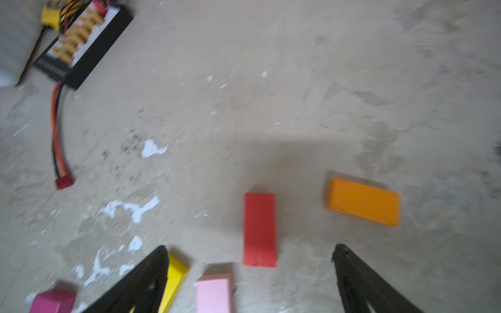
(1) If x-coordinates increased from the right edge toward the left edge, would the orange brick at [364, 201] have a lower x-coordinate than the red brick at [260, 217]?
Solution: yes
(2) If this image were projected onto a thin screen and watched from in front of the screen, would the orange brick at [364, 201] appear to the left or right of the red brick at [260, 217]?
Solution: right
